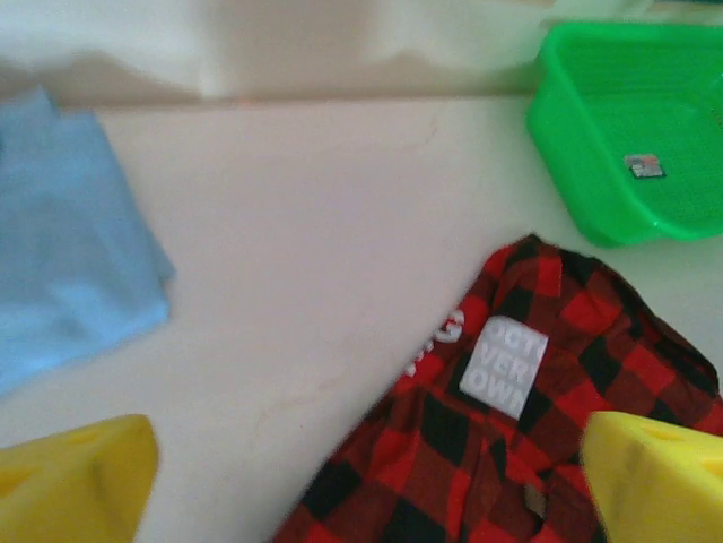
**fingertips to the flannel shirt at pixel 435,466, forward component along the gripper's axis only? Measure in centimetres. Just the number.**
13.1

**Shift the hand to face the flannel shirt at pixel 435,466: how much over and up or down? Measure in centimetres. Just the number. Use signs: + is left and down.**
[-4.4, 16.2]

